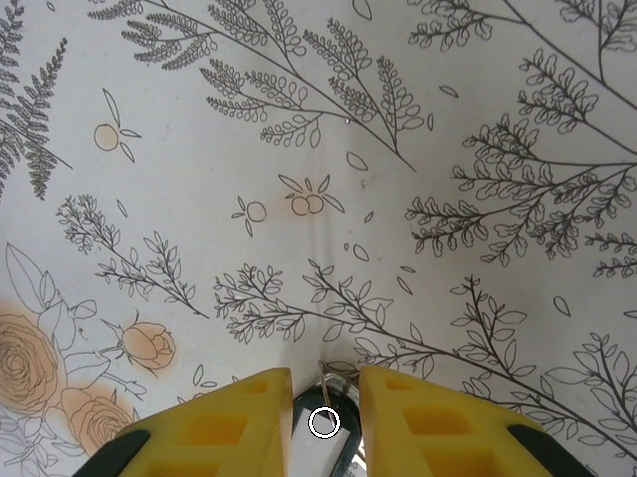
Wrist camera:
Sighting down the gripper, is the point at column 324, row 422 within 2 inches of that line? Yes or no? Yes.
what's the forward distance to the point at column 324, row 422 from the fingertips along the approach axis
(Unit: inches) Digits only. 0.4
